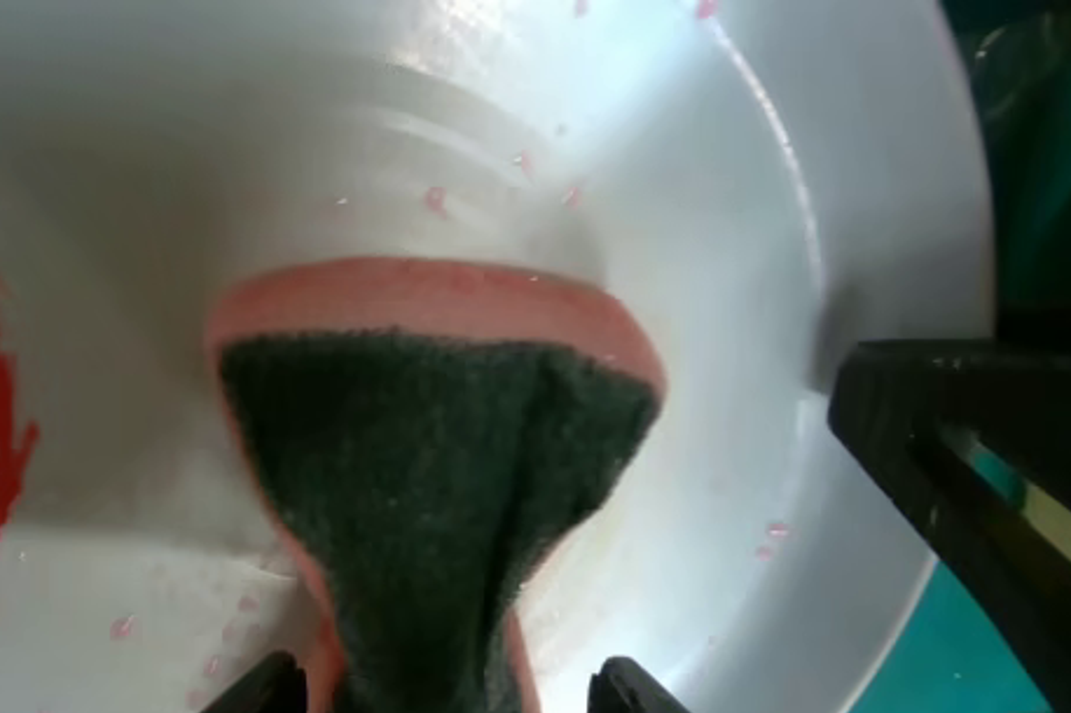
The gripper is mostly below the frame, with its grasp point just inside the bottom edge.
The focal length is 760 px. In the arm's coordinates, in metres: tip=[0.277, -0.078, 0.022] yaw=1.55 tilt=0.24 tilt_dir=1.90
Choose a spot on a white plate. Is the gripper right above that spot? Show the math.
White plate: at (719, 162)
Where the gripper would land: (441, 692)
Error right in the image ≈ 0.043 m
Error up in the image ≈ 0.063 m
Image right, in the arm's axes = (cos(yaw), sin(yaw)) = (cos(1.55), sin(1.55)) = (0.021, 1.000)
Image up, in the arm's axes = (-sin(yaw), cos(yaw)) = (-1.000, 0.021)
Move = error right × image right + error up × image up = 0.043 × (0.021, 1.000) + 0.063 × (-1.000, 0.021) = (-0.062, 0.044) m
Target = tip + move = (0.277, -0.078) + (-0.062, 0.044) = (0.215, -0.034) m
Length of the move = √((-0.062)² + 0.044²) = 0.076 m
Lined up (within 0.02 m)? 0.076 ≥ 0.02, so no
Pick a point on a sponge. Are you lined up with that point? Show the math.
Sponge: at (443, 386)
Where the gripper would land: (441, 692)
Error right in the image ≈ -0.002 m
Error up in the image ≈ 0.044 m
Image right, in the arm's axes = (cos(yaw), sin(yaw)) = (cos(1.55), sin(1.55)) = (0.021, 1.000)
Image up, in the arm's axes = (-sin(yaw), cos(yaw)) = (-1.000, 0.021)
Move = error right × image right + error up × image up = -0.002 × (0.021, 1.000) + 0.044 × (-1.000, 0.021) = (-0.044, -0.001) m
Target = tip + move = (0.277, -0.078) + (-0.044, -0.001) = (0.233, -0.079) m
Length of the move = √((-0.044)² + (-0.001)²) = 0.044 m
Lined up (within 0.02 m)? 0.044 ≥ 0.02, so no
